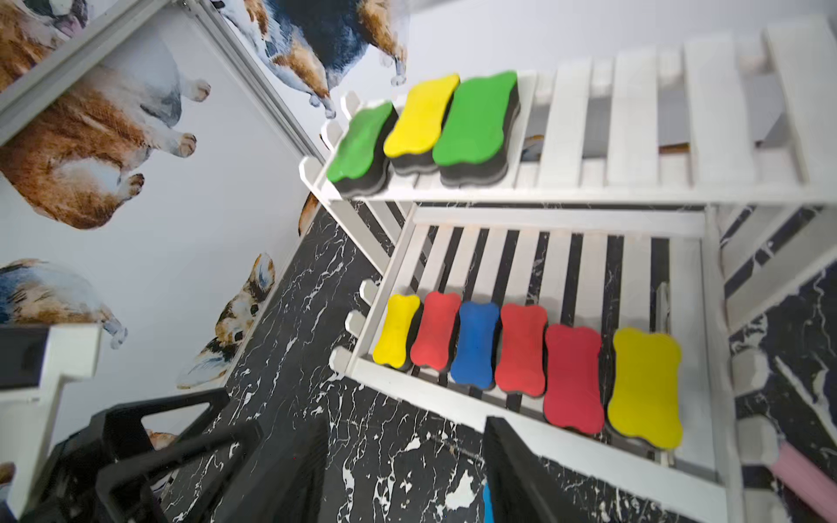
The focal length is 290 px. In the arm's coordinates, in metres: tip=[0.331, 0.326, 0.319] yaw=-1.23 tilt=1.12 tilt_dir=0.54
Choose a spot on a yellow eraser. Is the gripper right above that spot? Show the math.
Yellow eraser: at (643, 415)
Spot straight below the gripper: (496, 465)
Offset right in the image ≈ 0.099 m
Offset up in the image ≈ 0.025 m
Image right, in the arm's axes = (cos(yaw), sin(yaw)) = (cos(-1.23), sin(-1.23)) = (0.334, -0.942)
Image up, in the arm's axes = (-sin(yaw), cos(yaw)) = (0.942, 0.334)
Move = offset right × image right + offset up × image up = 0.099 × (0.334, -0.942) + 0.025 × (0.942, 0.334) = (0.057, -0.085) m
New position = tip + move = (0.331, 0.326) + (0.057, -0.085) = (0.388, 0.241) m
Length of the move = √(0.057² + (-0.085)²) = 0.102 m
Lined up (within 0.02 m)? 0.102 ≥ 0.02, so no
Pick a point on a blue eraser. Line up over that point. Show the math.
Blue eraser: at (472, 371)
Spot straight below the gripper: (496, 465)
Offset right in the image ≈ -0.009 m
Offset up in the image ≈ 0.062 m
Image right, in the arm's axes = (cos(yaw), sin(yaw)) = (cos(-1.23), sin(-1.23)) = (0.334, -0.942)
Image up, in the arm's axes = (-sin(yaw), cos(yaw)) = (0.942, 0.334)
Move = offset right × image right + offset up × image up = -0.009 × (0.334, -0.942) + 0.062 × (0.942, 0.334) = (0.055, 0.029) m
New position = tip + move = (0.331, 0.326) + (0.055, 0.029) = (0.386, 0.355) m
Length of the move = √(0.055² + 0.029²) = 0.062 m
Lined up already (within 0.02 m)? 0.062 ≥ 0.02, so no
